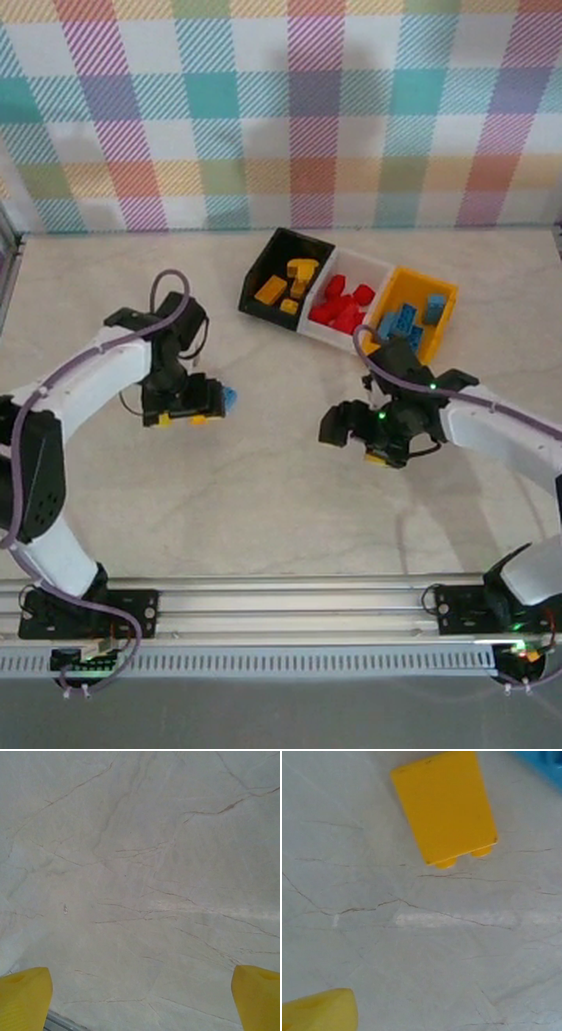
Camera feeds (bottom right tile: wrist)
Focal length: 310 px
How wide is the yellow brick located at <445, 804> from the gripper's point of view? In inches, please.
-> 1.2 inches.
Estimate the camera's range to the yellow brick located at <445, 804>.
[1] 46.6 inches
[2] 21.5 inches
[3] 4.6 inches
[4] 9.9 inches
-> [3] 4.6 inches
